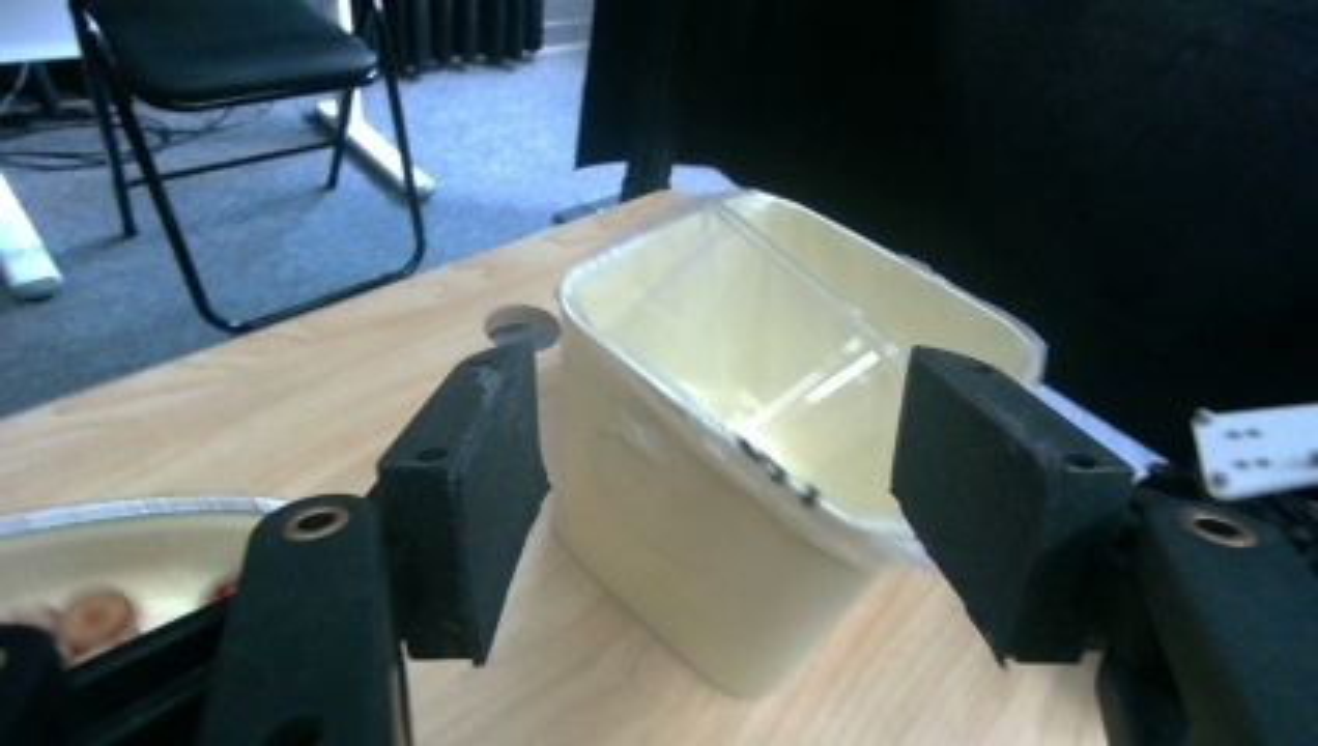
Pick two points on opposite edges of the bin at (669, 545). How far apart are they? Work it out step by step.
Physical size ≈ 20.3 cm
Edge pixels: (626, 603), (860, 236)
Size in pixels = √((860 - 626)² + (603 - 236)²) = 435 px
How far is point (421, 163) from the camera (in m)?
1.708
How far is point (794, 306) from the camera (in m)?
0.352
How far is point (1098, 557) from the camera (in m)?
0.071
